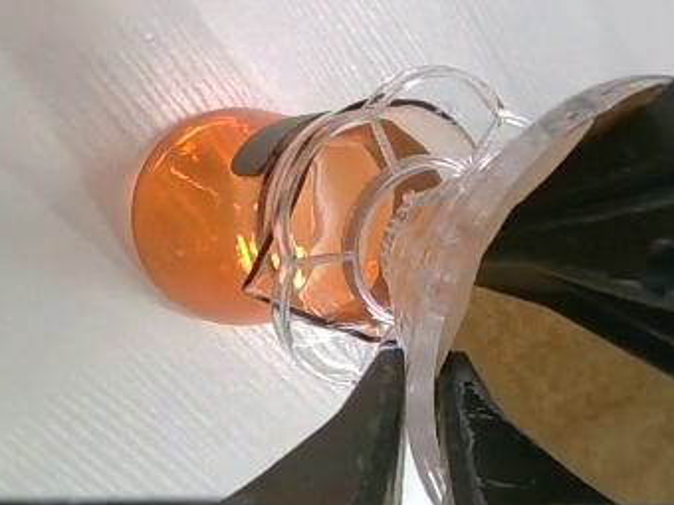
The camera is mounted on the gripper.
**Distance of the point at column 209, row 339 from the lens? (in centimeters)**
33.5 cm

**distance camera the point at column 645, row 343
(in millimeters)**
150 mm

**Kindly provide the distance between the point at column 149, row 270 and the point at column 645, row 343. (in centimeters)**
21.4 cm

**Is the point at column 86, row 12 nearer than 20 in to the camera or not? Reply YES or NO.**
YES

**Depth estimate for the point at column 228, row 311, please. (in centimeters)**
32.5 cm

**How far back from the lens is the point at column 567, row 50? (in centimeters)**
42.5 cm

